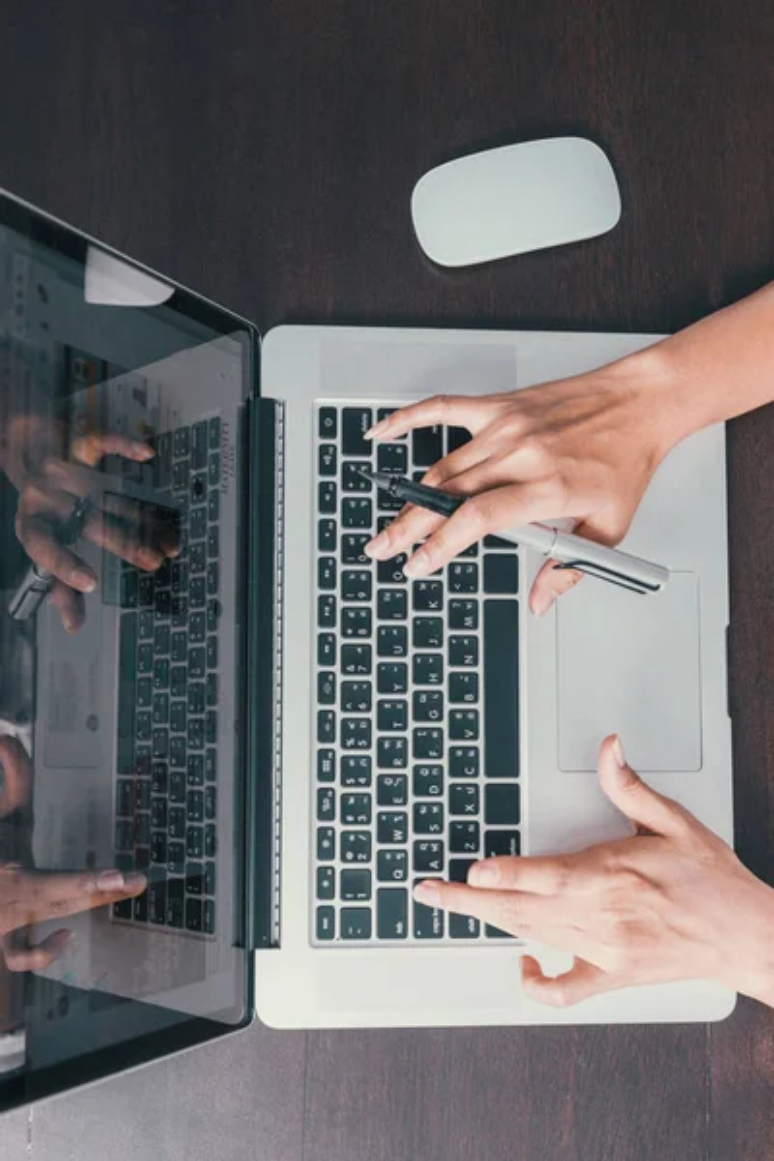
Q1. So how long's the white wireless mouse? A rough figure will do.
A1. About 107 millimeters

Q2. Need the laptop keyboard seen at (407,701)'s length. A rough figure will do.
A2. About 270 millimeters

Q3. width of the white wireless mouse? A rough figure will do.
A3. About 56 millimeters

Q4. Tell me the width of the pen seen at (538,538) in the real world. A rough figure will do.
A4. About 12 millimeters

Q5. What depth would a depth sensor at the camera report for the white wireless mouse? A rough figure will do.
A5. About 841 millimeters

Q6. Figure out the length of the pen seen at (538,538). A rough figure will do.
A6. About 160 millimeters

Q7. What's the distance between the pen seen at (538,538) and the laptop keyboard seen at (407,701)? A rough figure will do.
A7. About 107 millimeters

